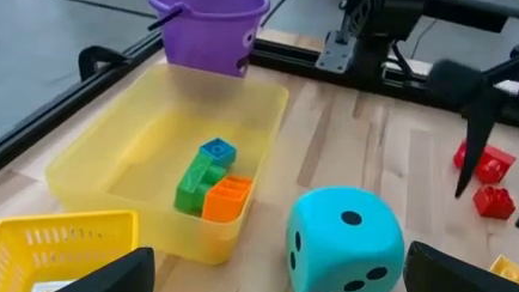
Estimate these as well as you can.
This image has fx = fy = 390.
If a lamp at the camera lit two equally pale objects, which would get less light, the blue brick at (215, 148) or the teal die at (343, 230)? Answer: the blue brick
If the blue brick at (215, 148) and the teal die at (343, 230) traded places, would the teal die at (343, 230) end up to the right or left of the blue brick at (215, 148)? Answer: left
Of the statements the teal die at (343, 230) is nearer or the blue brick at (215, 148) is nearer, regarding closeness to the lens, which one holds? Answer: the teal die is nearer
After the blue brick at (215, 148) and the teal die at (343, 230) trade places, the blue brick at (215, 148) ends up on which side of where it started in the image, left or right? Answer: right
